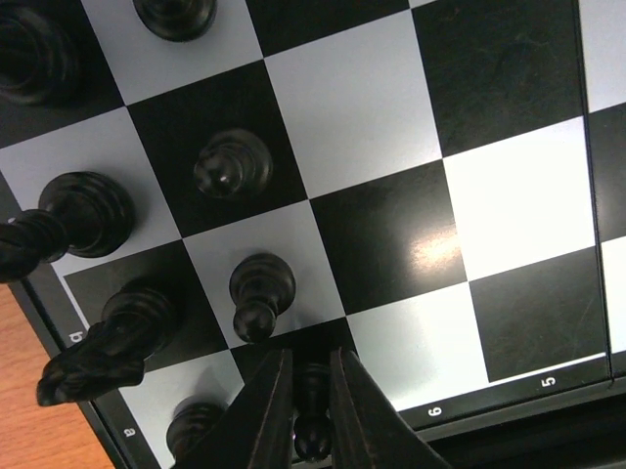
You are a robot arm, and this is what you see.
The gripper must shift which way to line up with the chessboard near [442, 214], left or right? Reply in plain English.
My answer: right.
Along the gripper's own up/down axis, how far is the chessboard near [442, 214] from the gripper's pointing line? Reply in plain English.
It's 3.8 cm up.
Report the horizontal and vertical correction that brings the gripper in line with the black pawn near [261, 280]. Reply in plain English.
Needs 1.1 cm to the left and 2.7 cm up to point at the black pawn near [261, 280].
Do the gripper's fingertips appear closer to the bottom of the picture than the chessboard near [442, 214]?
Yes.
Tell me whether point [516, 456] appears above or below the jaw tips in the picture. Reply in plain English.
In the picture, point [516, 456] is below the jaw tips.
